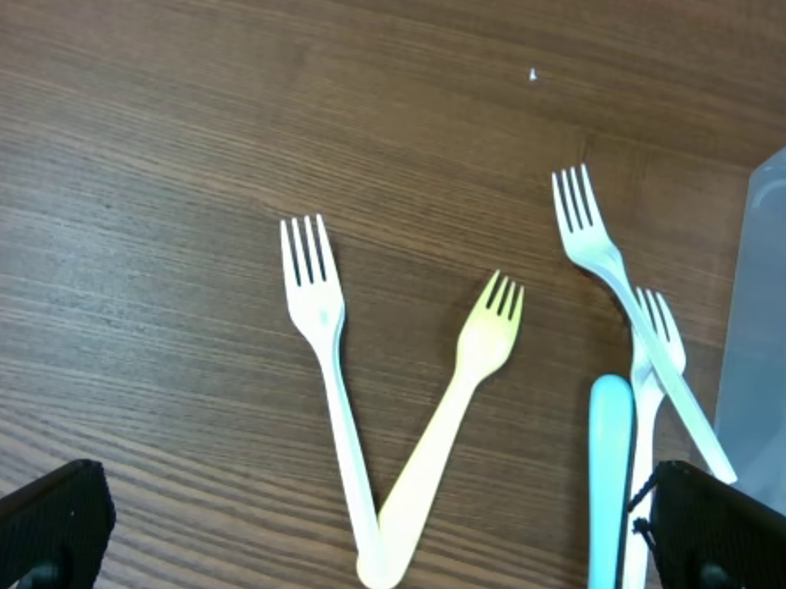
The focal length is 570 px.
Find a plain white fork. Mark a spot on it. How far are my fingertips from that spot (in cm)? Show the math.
Where the fingertips would meet: at (378, 488), depth ≈ 9.5 cm
Plain white fork: at (315, 296), depth ≈ 27.5 cm
Forward = object depth - fingertip depth = 27.5 - 9.5 = 18.0 cm
Right of the fingertips ≈ -3.2 cm
Down from the fingertips ≈ -2.9 cm
Straight-line distance = sqrt(forward^2 + right^2 + down^2) = sqrt(18.0^2 + (-3.2)^2 + (-2.9)^2) = 18.5 cm
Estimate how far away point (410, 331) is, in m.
0.281
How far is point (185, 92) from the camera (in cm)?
29.6
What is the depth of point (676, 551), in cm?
8.8
